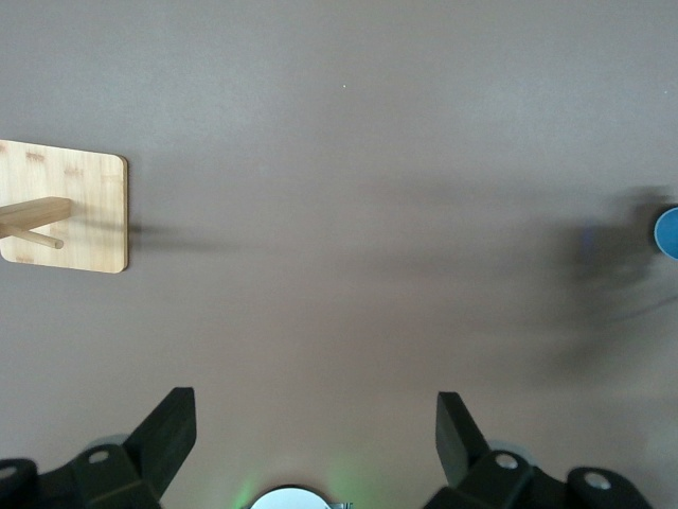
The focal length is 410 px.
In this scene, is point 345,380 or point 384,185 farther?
point 345,380

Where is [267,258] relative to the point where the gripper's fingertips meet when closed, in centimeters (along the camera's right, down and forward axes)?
(-9.5, -6.3, 41.7)

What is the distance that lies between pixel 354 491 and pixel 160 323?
0.431 metres

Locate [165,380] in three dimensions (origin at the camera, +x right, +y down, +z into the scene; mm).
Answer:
(-270, 185, 624)

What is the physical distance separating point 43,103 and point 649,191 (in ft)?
2.713

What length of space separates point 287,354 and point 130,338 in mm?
232

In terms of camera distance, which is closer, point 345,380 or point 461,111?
point 461,111

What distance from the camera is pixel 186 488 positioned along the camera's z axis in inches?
26.84

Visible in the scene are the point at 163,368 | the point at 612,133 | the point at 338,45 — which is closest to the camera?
the point at 338,45

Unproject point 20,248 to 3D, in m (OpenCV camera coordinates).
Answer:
(-0.434, -0.014, 0.549)

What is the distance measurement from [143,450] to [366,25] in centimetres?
52.8

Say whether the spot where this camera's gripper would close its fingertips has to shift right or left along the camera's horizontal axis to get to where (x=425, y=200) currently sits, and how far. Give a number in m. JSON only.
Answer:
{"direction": "right", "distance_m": 0.126}

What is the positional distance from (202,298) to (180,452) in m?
0.475

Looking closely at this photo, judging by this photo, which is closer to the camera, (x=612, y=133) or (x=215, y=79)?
(x=215, y=79)

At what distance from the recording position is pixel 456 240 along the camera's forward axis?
589mm

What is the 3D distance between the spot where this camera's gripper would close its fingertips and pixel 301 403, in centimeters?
51.5

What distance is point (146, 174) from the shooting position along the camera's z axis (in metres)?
0.541

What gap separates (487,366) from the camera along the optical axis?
64.9cm

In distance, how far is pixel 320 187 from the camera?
0.558 meters

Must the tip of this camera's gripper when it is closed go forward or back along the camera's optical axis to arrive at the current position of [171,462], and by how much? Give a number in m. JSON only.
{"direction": "back", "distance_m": 0.032}

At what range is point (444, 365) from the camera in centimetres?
64.4

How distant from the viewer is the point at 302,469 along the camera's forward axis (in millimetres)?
684

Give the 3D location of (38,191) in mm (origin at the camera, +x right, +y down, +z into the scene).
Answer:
(-396, -88, 530)

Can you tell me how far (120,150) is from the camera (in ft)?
1.741

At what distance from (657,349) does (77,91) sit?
92.6 cm

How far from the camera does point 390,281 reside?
0.601 metres

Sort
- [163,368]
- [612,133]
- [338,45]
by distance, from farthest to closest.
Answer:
1. [163,368]
2. [612,133]
3. [338,45]
